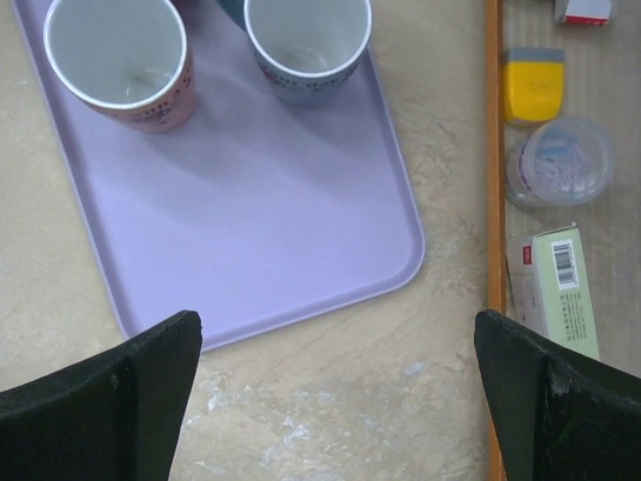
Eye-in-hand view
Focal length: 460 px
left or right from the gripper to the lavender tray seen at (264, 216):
left
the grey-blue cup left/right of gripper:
left
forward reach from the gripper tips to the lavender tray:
155 millimetres
